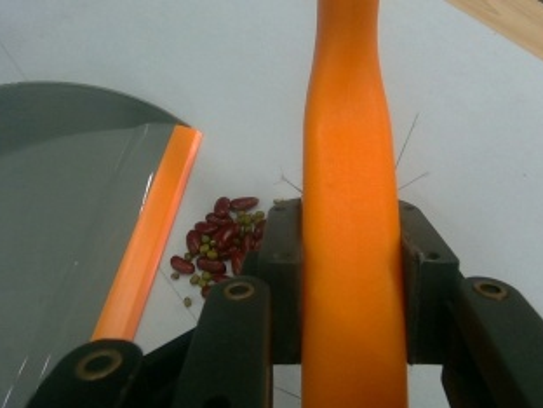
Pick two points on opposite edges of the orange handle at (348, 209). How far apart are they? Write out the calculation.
Real size ≈ 2.2 cm
Edges: (303, 209), (397, 209)
Size in the image = 397 − 303 = 94 px
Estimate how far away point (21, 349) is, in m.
0.178
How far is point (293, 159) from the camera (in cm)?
23.3
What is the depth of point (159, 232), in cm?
20.4
